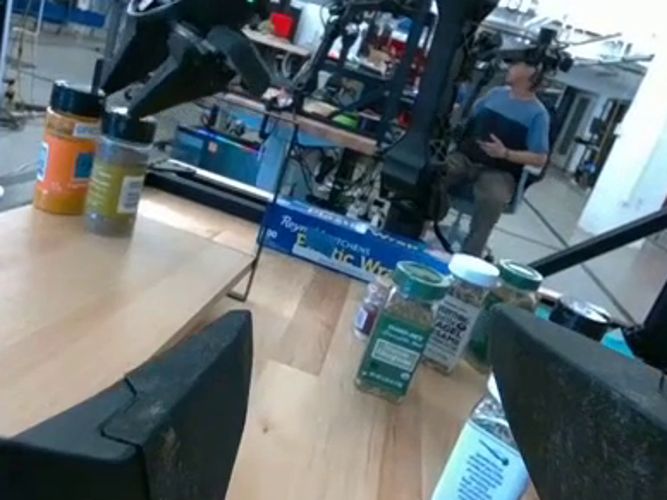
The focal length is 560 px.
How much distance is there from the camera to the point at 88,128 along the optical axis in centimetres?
46.4

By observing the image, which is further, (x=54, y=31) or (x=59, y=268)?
(x=54, y=31)

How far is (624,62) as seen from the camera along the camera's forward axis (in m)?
4.46

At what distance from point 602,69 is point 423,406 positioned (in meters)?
4.88

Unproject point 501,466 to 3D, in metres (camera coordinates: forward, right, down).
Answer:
(0.321, 0.095, 0.123)

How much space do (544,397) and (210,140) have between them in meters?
2.72

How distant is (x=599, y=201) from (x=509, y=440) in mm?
4790

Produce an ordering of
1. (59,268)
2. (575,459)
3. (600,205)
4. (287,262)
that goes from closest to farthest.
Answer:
1. (575,459)
2. (59,268)
3. (287,262)
4. (600,205)

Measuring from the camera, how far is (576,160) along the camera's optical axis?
15.682ft

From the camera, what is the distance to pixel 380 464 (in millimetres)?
374

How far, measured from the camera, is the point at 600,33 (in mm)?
4415

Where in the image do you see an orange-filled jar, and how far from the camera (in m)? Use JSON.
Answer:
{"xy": [69, 148], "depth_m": 0.463}

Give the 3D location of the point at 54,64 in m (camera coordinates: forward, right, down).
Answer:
(3.964, -2.055, -1.364)

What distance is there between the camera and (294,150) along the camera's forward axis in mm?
2288

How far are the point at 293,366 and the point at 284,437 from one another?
0.09 m

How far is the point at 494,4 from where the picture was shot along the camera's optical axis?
64.9 cm

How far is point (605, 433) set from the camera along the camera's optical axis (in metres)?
0.07

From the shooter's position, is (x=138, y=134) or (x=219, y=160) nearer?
(x=138, y=134)
